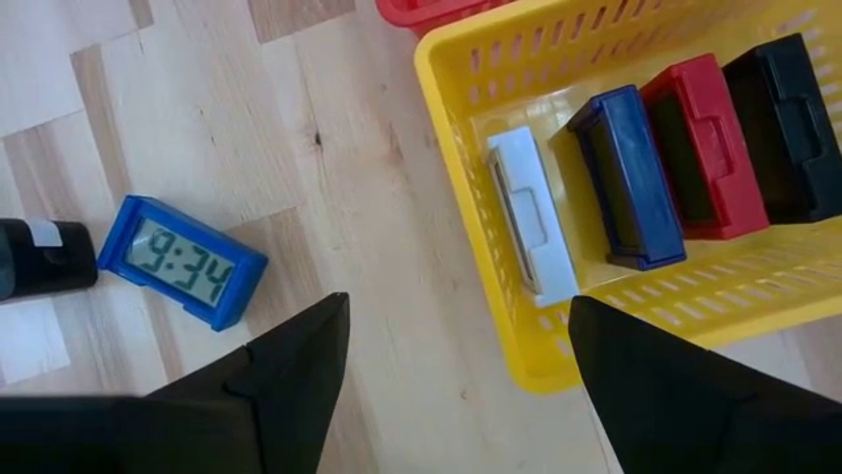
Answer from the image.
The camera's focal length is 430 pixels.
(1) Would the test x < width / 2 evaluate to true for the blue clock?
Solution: Yes
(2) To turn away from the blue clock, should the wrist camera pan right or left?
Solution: Right
